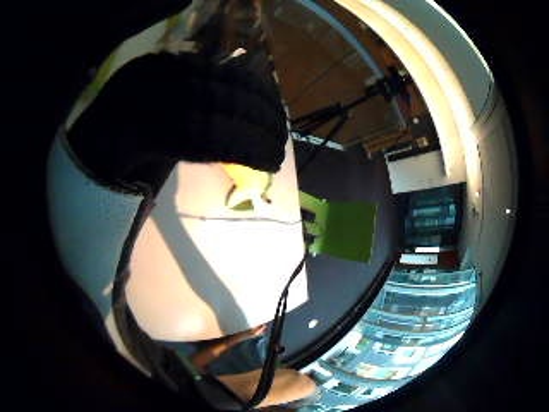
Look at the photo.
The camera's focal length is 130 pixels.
What depth would a depth sensor at the camera report for pixel (227, 241)?
Approx. 319 millimetres
What distance is there between pixel (340, 227) and pixel (167, 187)?
Approx. 961 millimetres
Tell me how far it is between pixel (227, 241) and pixel (175, 230).
Approx. 133 millimetres
Do you think pixel (175, 230) or pixel (242, 290) is closer to the camera?
Pixel (175, 230)
pixel (347, 218) vs pixel (167, 187), which is further away
Pixel (347, 218)
From the camera's point of view, is pixel (201, 191) or pixel (340, 227) farther away?
Pixel (340, 227)
